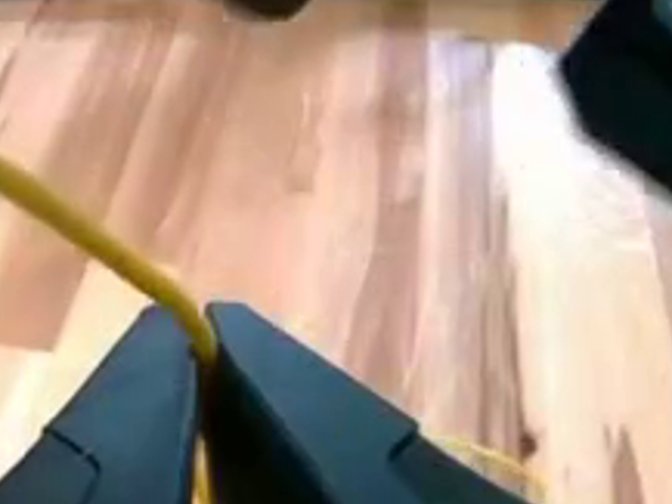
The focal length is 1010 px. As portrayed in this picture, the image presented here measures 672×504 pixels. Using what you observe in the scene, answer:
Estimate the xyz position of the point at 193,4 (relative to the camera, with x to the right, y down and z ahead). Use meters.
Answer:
(-0.083, -0.145, 0.579)

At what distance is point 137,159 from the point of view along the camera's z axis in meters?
0.473

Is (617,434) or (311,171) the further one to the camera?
(311,171)

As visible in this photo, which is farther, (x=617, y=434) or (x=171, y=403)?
(x=617, y=434)

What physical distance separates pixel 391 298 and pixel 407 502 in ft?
1.130

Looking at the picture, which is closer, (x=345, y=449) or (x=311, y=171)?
(x=345, y=449)

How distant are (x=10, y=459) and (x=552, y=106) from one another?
0.988 ft

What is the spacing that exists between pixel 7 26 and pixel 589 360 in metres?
0.368

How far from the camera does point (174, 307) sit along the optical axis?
10.1cm

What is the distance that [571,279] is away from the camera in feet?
1.386

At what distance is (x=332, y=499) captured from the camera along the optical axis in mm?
67

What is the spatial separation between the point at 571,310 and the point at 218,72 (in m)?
0.220

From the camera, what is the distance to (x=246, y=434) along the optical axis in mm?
83

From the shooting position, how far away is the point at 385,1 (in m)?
0.579

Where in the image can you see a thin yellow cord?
(20, 190)

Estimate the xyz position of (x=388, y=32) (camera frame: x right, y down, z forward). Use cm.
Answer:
(2.6, -11.8, 55.5)

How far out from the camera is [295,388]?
8.5 centimetres

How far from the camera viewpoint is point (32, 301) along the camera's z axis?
1.322 ft
